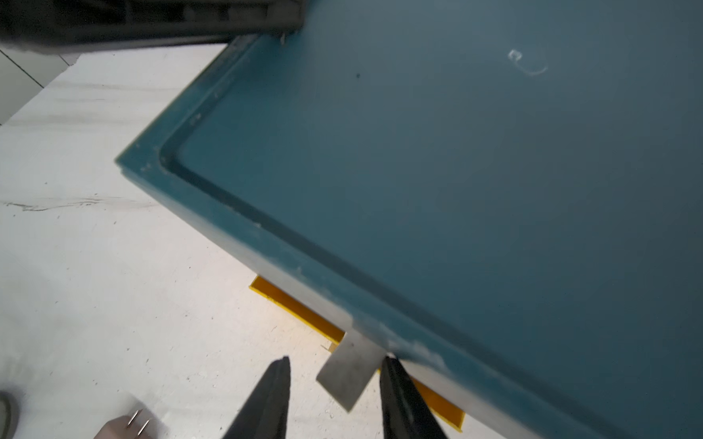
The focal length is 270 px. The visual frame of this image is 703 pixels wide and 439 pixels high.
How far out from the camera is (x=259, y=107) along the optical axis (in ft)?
0.298

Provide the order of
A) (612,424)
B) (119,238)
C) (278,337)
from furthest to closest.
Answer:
(119,238), (278,337), (612,424)

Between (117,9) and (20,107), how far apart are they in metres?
0.531

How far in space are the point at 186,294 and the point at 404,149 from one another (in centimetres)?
28.7

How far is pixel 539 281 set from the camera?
0.075 m

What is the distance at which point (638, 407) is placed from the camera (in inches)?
2.64

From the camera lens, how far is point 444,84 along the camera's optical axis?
0.098m

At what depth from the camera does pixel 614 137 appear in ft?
0.304

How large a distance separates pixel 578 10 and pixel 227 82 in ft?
0.459

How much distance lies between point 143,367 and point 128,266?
0.341ft

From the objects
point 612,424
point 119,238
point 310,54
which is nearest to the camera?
point 612,424

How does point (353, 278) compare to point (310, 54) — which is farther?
point (310, 54)

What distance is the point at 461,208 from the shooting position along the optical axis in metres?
0.082

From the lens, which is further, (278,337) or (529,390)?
(278,337)

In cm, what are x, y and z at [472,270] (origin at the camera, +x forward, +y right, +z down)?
(7.5, 3.3, 1.3)

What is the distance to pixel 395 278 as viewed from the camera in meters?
0.073

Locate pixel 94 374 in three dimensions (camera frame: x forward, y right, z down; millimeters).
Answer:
(243, -251, 141)

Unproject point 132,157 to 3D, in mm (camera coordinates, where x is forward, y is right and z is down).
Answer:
(78, -68, -18)

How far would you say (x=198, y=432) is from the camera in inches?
9.11

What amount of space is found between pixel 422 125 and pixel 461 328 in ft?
0.197

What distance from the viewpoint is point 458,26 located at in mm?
109

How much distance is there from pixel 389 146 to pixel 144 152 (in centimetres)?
7.7

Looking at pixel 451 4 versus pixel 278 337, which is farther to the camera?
pixel 278 337
